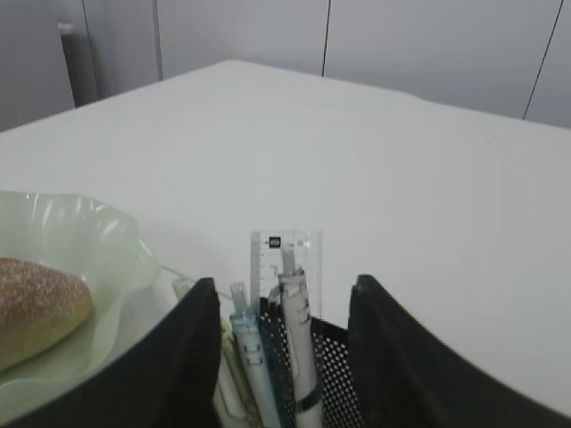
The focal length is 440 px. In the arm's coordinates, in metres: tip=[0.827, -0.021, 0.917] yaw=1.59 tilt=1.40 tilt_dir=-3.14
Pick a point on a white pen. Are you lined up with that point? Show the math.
White pen: at (299, 342)
Going straight down, the gripper lands at: (271, 411)
Error right in the image ≈ 0.009 m
Error up in the image ≈ 0.018 m
Image right, in the arm's axes = (cos(yaw), sin(yaw)) = (cos(1.59), sin(1.59)) = (-0.019, 1.000)
Image up, in the arm's axes = (-sin(yaw), cos(yaw)) = (-1.000, -0.019)
Move = error right × image right + error up × image up = 0.009 × (-0.019, 1.000) + 0.018 × (-1.000, -0.019) = (-0.018, 0.009) m
Goal = tip + move = (0.827, -0.021) + (-0.018, 0.009) = (0.809, -0.012) m
Length of the move = √((-0.018)² + 0.009²) = 0.02012 m
Lined up (within 0.02 m)? 0.02012 ≥ 0.02, so no
